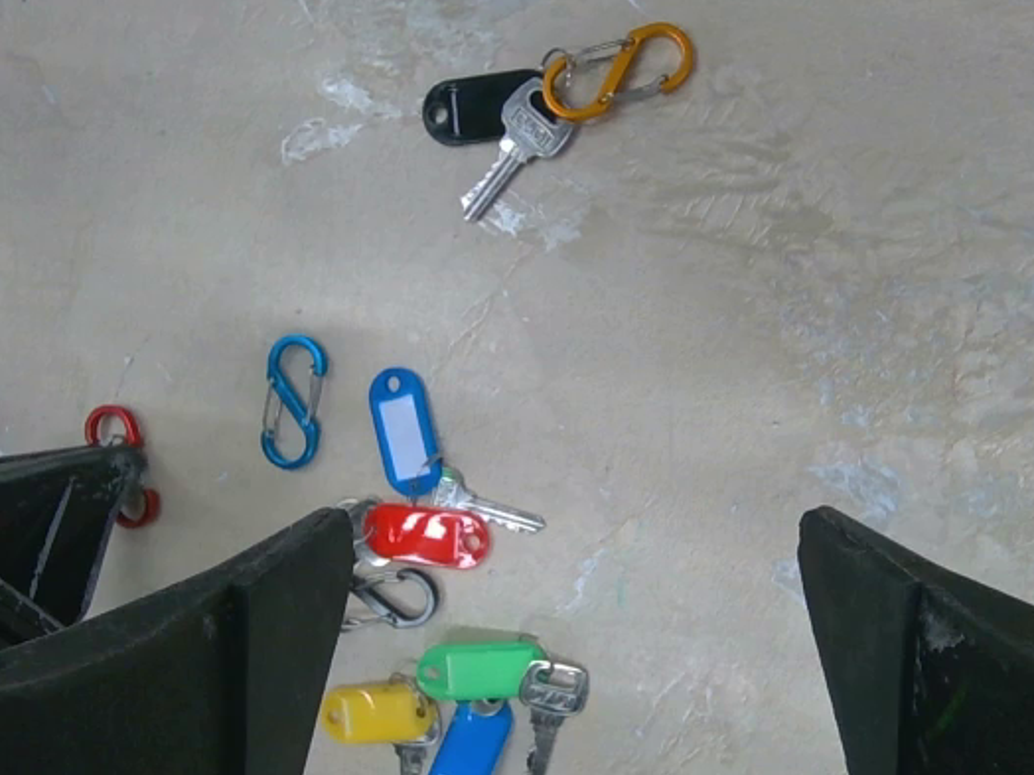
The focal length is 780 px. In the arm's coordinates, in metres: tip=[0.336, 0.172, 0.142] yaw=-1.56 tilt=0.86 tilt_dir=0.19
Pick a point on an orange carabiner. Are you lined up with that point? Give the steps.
Orange carabiner: pixel (616, 70)
Spot straight below the gripper: (650, 467)
Gap right in the image ≈ -0.010 m
Gap up in the image ≈ 0.134 m
Image right, in the arm's axes = (cos(yaw), sin(yaw)) = (cos(-1.56), sin(-1.56)) = (0.011, -1.000)
Image up, in the arm's axes = (-sin(yaw), cos(yaw)) = (1.000, 0.011)
Move = gap right × image right + gap up × image up = -0.010 × (0.011, -1.000) + 0.134 × (1.000, 0.011) = (0.134, 0.011) m
Goal = tip + move = (0.336, 0.172) + (0.134, 0.011) = (0.470, 0.183) m
Distance to move = √(0.134² + 0.011²) = 0.134 m
Lined up (within 0.02 m)? 0.134 ≥ 0.02, so no
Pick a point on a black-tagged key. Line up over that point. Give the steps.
Black-tagged key: pixel (472, 107)
Spot straight below the gripper: (650, 467)
Gap right in the image ≈ -0.062 m
Gap up in the image ≈ 0.128 m
Image right, in the arm's axes = (cos(yaw), sin(yaw)) = (cos(-1.56), sin(-1.56)) = (0.011, -1.000)
Image up, in the arm's axes = (-sin(yaw), cos(yaw)) = (1.000, 0.011)
Move = gap right × image right + gap up × image up = -0.062 × (0.011, -1.000) + 0.128 × (1.000, 0.011) = (0.127, 0.063) m
Goal = tip + move = (0.336, 0.172) + (0.127, 0.063) = (0.463, 0.235) m
Distance to move = √(0.127² + 0.063²) = 0.142 m
Lined up to begin with (within 0.02 m)? 0.142 ≥ 0.02, so no
